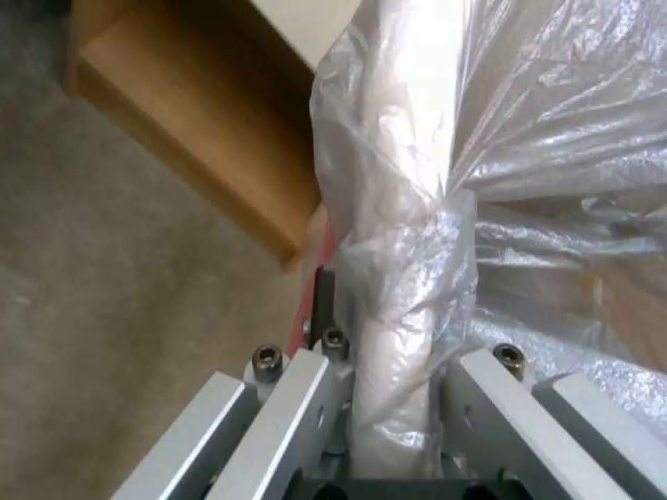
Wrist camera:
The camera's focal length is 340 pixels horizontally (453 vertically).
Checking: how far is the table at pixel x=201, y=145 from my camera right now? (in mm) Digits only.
541

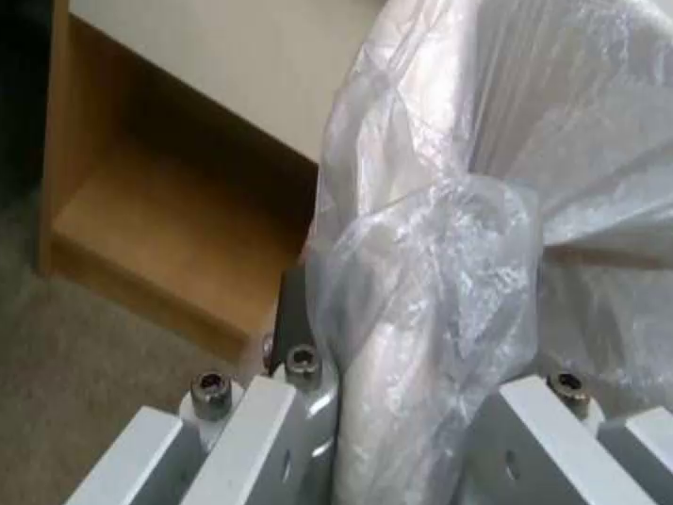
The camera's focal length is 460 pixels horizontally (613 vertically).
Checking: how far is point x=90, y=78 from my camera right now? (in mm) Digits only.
498

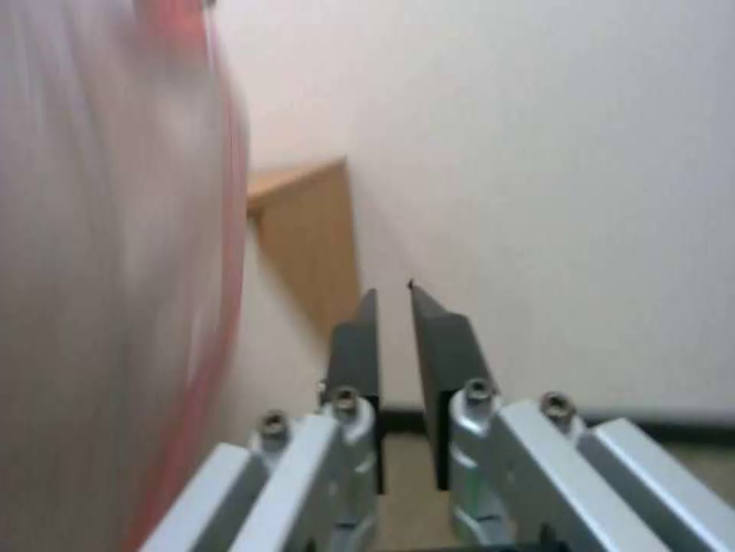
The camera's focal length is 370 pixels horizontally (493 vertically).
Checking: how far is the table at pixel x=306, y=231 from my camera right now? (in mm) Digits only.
523

